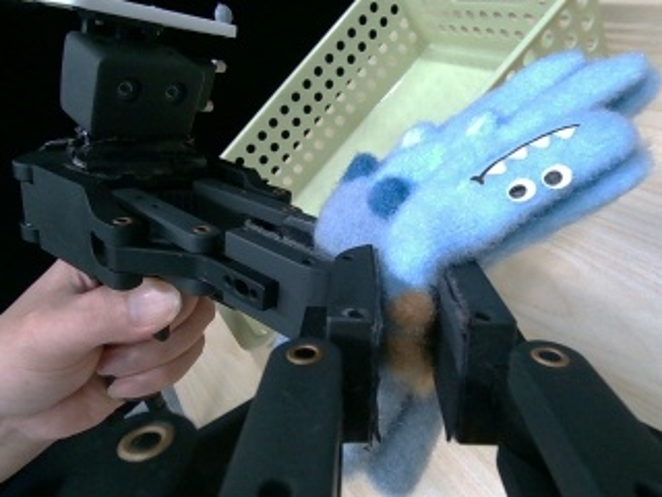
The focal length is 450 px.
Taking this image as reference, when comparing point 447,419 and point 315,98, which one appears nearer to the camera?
point 447,419

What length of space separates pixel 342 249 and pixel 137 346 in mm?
127

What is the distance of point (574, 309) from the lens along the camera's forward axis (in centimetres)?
22.7

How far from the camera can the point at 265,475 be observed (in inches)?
1.80

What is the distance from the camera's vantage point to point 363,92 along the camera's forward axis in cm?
42.4

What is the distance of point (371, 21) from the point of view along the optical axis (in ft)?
1.310

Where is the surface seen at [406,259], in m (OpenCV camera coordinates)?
(0.016, 0.002, 0.094)

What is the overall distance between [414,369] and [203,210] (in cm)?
12.4

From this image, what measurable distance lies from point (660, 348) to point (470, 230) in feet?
0.550

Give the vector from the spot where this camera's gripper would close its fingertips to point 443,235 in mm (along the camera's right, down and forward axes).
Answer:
(8, -9, -20)

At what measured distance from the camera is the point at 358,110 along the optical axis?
0.431 m

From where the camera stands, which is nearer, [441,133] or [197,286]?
[441,133]

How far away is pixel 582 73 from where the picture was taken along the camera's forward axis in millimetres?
90

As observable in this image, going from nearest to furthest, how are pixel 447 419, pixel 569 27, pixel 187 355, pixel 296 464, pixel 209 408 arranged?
pixel 296 464 → pixel 447 419 → pixel 187 355 → pixel 569 27 → pixel 209 408

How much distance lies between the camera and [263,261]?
129 millimetres

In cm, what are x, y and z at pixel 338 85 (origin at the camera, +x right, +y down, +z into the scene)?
(0.7, -14.8, 41.0)

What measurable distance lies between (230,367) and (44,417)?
0.191 metres

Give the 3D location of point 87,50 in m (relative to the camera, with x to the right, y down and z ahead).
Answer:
(-0.084, -0.069, 0.160)

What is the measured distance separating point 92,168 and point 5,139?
1.613ft

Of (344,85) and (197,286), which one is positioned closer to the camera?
(197,286)

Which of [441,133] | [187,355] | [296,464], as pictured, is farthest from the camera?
[187,355]

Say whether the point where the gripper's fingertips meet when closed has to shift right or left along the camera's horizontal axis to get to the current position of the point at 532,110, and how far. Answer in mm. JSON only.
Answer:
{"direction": "right", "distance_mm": 27}

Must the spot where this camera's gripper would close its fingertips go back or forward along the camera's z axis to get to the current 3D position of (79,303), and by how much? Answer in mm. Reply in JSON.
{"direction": "forward", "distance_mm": 55}

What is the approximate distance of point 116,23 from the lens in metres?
0.170

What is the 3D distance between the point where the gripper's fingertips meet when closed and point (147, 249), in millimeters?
73

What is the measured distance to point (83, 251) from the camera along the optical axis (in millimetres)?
151

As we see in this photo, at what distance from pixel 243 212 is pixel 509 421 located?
13.2cm
